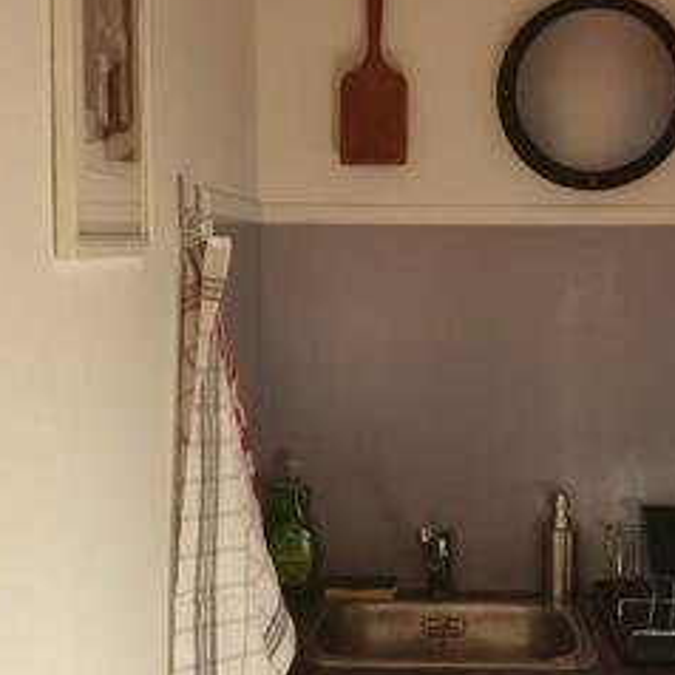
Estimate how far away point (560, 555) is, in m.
2.287
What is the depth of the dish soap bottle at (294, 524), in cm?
223.2
